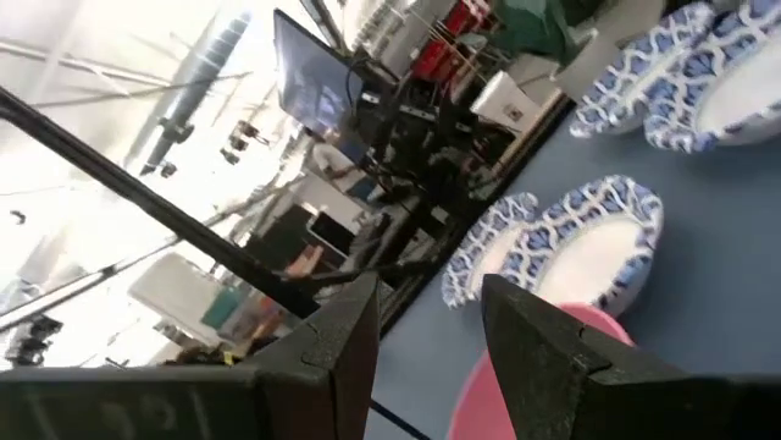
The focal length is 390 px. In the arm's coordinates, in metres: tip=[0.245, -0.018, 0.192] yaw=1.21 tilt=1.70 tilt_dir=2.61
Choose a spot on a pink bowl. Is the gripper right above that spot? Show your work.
Pink bowl: at (481, 417)
Spot straight below the gripper: below the image
Gap right in the image ≈ -0.089 m
Gap up in the image ≈ 0.161 m
Image right, in the arm's axes = (cos(yaw), sin(yaw)) = (cos(1.21), sin(1.21)) = (0.353, 0.936)
Image up, in the arm's axes = (-sin(yaw), cos(yaw)) = (-0.936, 0.353)
Move = gap right × image right + gap up × image up = -0.089 × (0.353, 0.936) + 0.161 × (-0.936, 0.353) = (-0.182, -0.026) m
Goal = tip + move = (0.245, -0.018) + (-0.182, -0.026) = (0.063, -0.044) m
Length of the move = √((-0.182)² + (-0.026)²) = 0.184 m
Lined up (within 0.02 m)? 0.184 ≥ 0.02, so no
